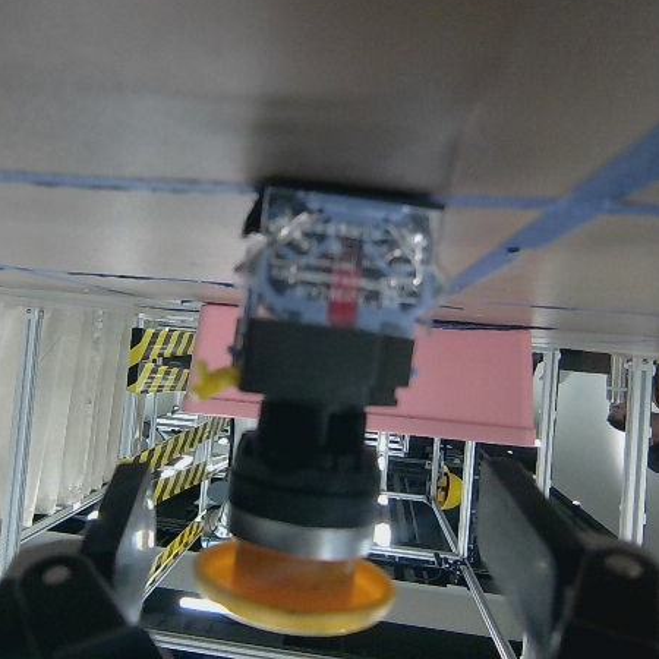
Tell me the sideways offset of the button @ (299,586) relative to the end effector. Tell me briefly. I'd say 0.5 centimeters to the left.
